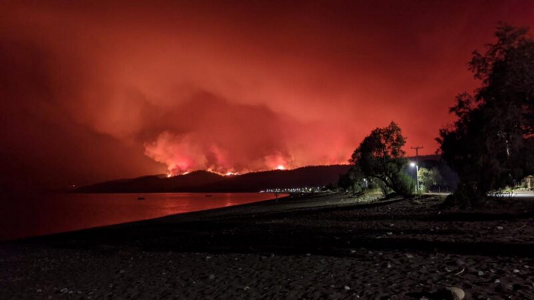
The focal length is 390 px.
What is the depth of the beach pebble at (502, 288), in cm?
810.9
